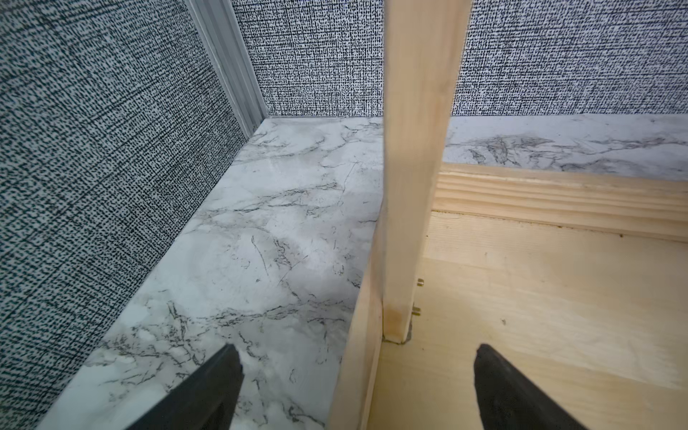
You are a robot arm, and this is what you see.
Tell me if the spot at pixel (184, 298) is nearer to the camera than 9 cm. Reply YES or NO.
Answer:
NO
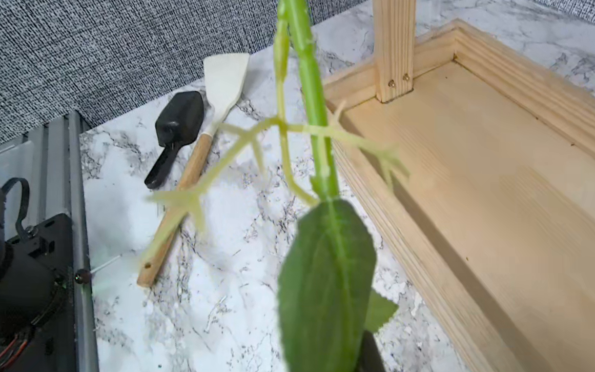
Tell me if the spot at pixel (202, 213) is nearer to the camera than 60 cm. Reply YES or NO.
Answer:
YES
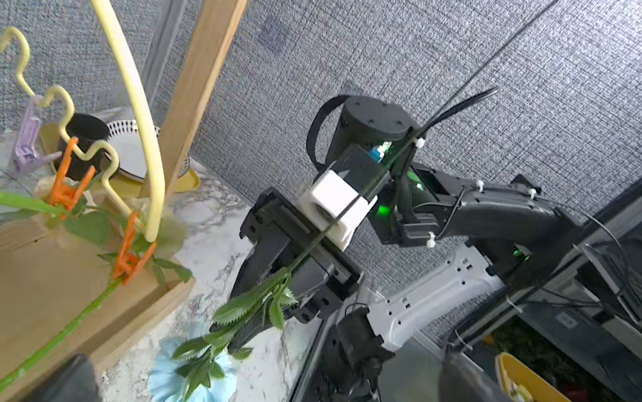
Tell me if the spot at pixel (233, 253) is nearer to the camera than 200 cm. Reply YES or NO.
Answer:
YES
